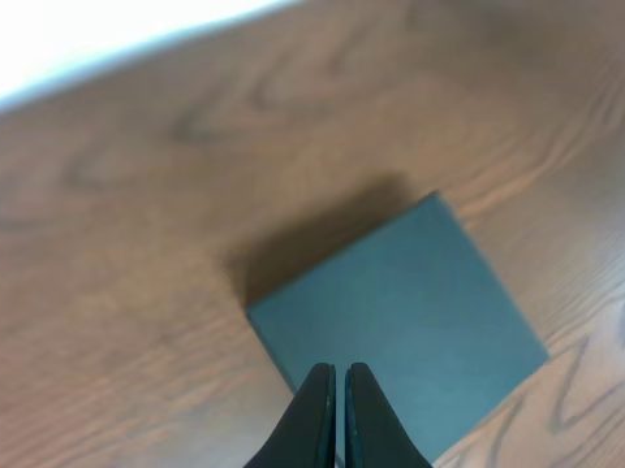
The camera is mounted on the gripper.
[request] Find the depth of the spot at (14, 293). (Unit: inches)
[reply] 15.2
[request] How far back from the lens is the spot at (369, 134)? (Unit: inches)
[reply] 19.2
[request] Need depth of the spot at (289, 339) from the camera. (Unit: inches)
[reply] 13.0
[request] Depth order question: does the spot at (512, 25) come after the spot at (121, 26) going away from the camera? (yes/no)
[reply] yes
[request] How far away from the viewer does the spot at (1, 225) sit? (Unit: inches)
[reply] 15.8
[request] what's the real distance the spot at (512, 25) to the spot at (14, 293)
(Unit: inches)
[reply] 26.4
[request] the depth at the spot at (208, 183)? (Unit: inches)
[reply] 17.4
[request] What's the spatial distance between the spot at (289, 339) and the spot at (369, 134)? (Unit: inches)
[reply] 10.5
